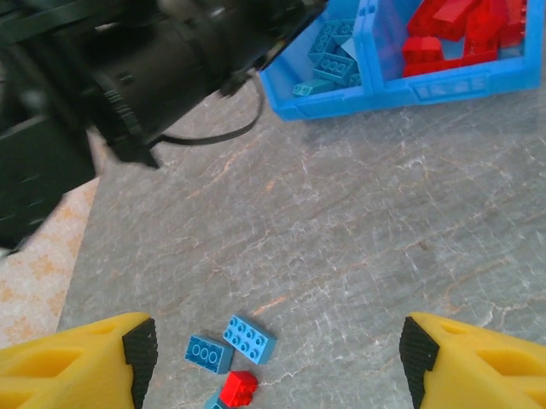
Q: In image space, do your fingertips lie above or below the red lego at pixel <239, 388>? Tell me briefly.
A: In the picture, the fingertips are above the red lego at pixel <239, 388>.
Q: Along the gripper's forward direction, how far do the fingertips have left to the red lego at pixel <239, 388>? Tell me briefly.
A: About 17.2 centimetres, forward only.
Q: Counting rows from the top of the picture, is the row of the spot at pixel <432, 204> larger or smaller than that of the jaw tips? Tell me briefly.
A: The row number is smaller for the spot at pixel <432, 204>.
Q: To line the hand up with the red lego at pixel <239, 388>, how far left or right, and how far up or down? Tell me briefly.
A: Just 4.2 centimetres left and 27.5 centimetres down.
